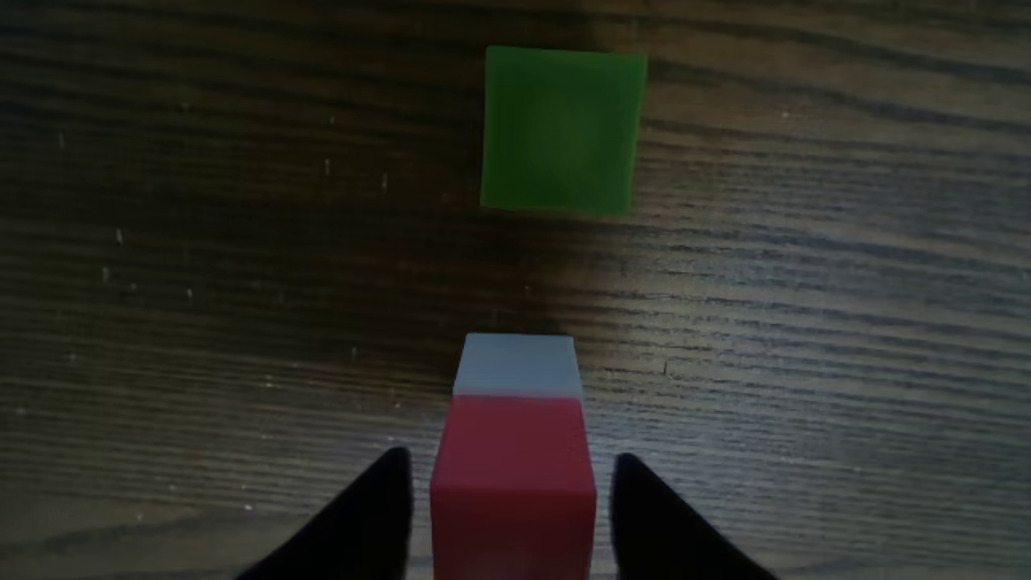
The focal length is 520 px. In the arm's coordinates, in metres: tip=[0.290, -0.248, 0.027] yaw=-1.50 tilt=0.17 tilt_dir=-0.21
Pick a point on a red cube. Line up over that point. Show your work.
Red cube: at (513, 500)
Spot straight below the gripper: (505, 484)
Offset right in the picture ≈ 0.002 m
Offset up in the picture ≈ 0.010 m, after correcting for the viewing angle (in raw pixels, the point is below the landing spot)
Picture right, in the arm's axes = (cos(yaw), sin(yaw)) = (cos(-1.50), sin(-1.50)) = (0.071, -0.997)
Picture up, in the arm's axes = (-sin(yaw), cos(yaw)) = (0.997, 0.071)
Move = offset right × picture right + offset up × picture up = 0.002 × (0.071, -0.997) + 0.010 × (0.997, 0.071) = (0.010, -0.001) m
New position = tip + move = (0.290, -0.248) + (0.010, -0.001) = (0.300, -0.249) m
Length of the move = √(0.010² + (-0.001)²) = 0.010 m
Lined up already (within 0.02 m)? 0.010 < 0.02, so yes
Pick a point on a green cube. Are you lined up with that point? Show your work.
Green cube: at (564, 129)
Spot straight below the gripper: (505, 484)
Offset right in the picture ≈ 0.011 m
Offset up in the picture ≈ 0.063 m
Picture right, in the arm's axes = (cos(yaw), sin(yaw)) = (cos(-1.50), sin(-1.50)) = (0.071, -0.997)
Picture up, in the arm's axes = (-sin(yaw), cos(yaw)) = (0.997, 0.071)
Move = offset right × picture right + offset up × picture up = 0.011 × (0.071, -0.997) + 0.063 × (0.997, 0.071) = (0.064, -0.006) m
New position = tip + move = (0.290, -0.248) + (0.064, -0.006) = (0.354, -0.254) m
Length of the move = √(0.064² + (-0.006)²) = 0.064 m
Lined up (within 0.02 m)? 0.064 ≥ 0.02, so no
